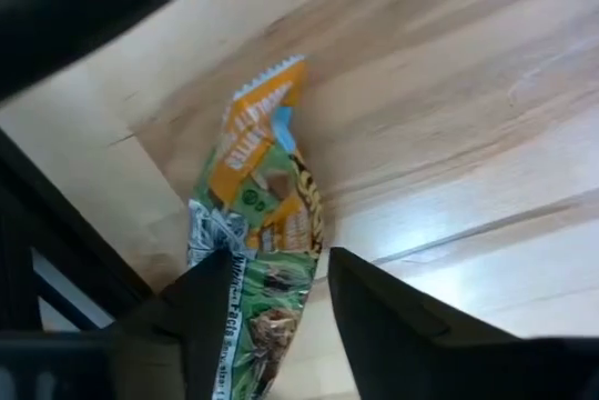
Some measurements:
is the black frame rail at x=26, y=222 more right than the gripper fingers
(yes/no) No.
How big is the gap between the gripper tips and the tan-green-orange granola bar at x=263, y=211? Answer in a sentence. It's 30 mm.
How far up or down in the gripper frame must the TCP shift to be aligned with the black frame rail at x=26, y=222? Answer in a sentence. It's 19 mm up.
